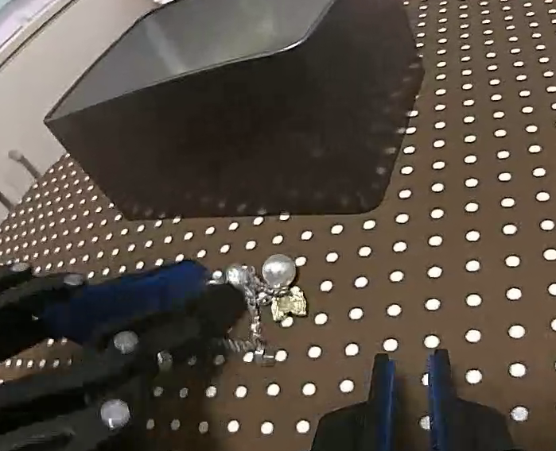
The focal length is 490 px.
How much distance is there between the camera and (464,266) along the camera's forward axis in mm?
139

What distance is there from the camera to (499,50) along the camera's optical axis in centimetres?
20.4

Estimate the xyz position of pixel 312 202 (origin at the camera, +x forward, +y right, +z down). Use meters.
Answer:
(0.179, 0.013, -0.008)

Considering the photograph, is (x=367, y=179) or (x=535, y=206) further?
(x=367, y=179)

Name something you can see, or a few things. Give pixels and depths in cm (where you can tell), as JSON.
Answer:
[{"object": "box", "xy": [247, 124], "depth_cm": 15.9}, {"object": "bracelet", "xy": [275, 287]}]

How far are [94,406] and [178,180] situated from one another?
4.53 inches

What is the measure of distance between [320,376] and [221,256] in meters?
0.072

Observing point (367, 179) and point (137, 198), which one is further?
point (137, 198)

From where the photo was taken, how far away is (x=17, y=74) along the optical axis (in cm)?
72.3

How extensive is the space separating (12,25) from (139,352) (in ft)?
3.061

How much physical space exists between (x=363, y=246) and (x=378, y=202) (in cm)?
1.9

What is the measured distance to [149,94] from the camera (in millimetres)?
163

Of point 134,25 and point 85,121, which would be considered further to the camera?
point 134,25

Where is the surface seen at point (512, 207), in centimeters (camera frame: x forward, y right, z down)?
(14.5, 7.4, -0.6)

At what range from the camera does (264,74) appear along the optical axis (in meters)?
0.139

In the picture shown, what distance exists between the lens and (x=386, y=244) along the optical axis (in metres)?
0.159

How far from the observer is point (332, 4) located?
141mm

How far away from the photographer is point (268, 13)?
0.227 m
